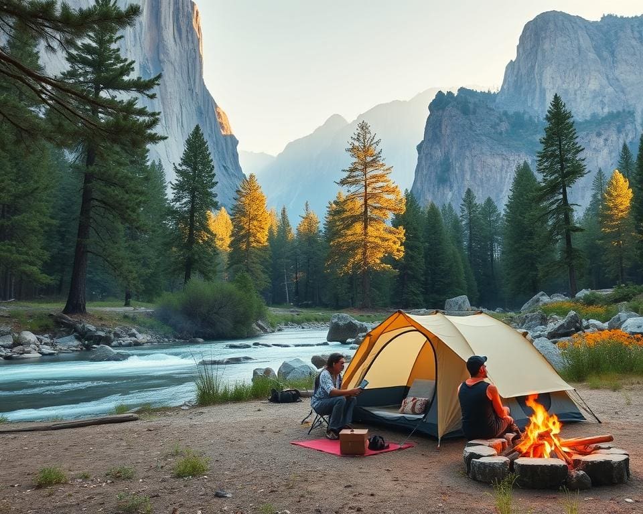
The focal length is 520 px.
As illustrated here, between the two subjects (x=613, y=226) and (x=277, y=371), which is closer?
(x=277, y=371)

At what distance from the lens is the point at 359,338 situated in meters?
25.0

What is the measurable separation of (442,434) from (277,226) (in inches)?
2853

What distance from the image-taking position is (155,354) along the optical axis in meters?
21.2

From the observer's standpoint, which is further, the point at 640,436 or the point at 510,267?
the point at 510,267

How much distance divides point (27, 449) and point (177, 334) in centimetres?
2257

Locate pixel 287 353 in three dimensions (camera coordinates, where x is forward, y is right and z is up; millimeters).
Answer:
(22391, -1481, -4156)

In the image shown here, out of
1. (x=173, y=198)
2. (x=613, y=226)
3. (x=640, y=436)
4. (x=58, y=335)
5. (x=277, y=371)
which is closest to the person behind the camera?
(x=640, y=436)

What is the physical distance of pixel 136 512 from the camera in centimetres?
443

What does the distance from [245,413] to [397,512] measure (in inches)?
225

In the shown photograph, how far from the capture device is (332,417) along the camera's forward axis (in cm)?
745

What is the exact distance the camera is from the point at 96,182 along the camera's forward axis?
24.2 meters

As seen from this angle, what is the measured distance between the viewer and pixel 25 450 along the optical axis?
6.92 m

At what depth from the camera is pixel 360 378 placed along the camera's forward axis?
8664mm

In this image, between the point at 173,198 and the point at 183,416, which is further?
the point at 173,198

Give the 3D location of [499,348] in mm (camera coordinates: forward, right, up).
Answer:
(7746, 2651, -1358)

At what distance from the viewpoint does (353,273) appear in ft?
169

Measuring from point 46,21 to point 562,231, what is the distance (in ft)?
98.8

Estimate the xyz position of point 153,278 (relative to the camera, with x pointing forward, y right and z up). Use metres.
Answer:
(40.75, -13.11, -1.70)

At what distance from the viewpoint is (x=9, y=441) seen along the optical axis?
24.8ft

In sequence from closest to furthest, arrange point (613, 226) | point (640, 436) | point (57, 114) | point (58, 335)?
1. point (57, 114)
2. point (640, 436)
3. point (58, 335)
4. point (613, 226)

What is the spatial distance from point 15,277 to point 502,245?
4960 centimetres

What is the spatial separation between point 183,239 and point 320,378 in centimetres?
2833
